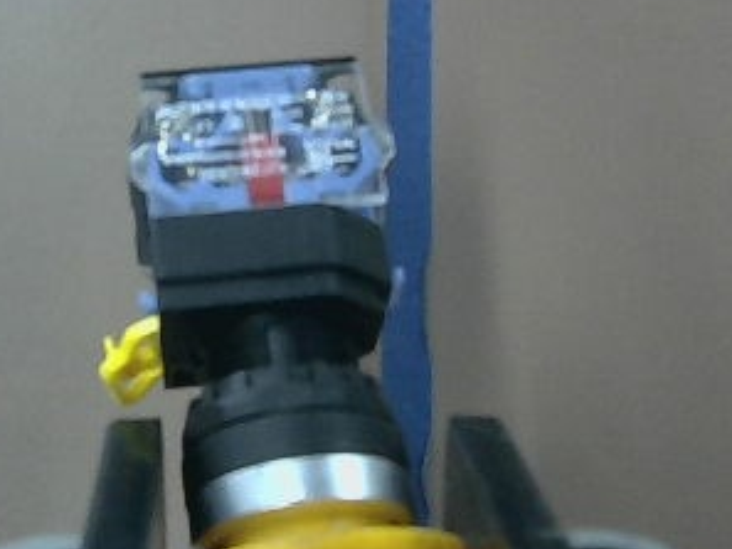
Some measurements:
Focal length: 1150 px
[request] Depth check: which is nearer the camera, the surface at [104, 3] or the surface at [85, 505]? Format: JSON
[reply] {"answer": "surface at [85, 505]"}
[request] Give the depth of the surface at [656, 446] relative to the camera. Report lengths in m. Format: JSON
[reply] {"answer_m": 0.221}
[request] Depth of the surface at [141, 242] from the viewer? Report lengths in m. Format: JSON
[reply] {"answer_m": 0.166}
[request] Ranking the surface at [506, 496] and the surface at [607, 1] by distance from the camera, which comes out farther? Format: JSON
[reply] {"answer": "surface at [607, 1]"}
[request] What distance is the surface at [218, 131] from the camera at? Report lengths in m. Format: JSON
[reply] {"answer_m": 0.167}
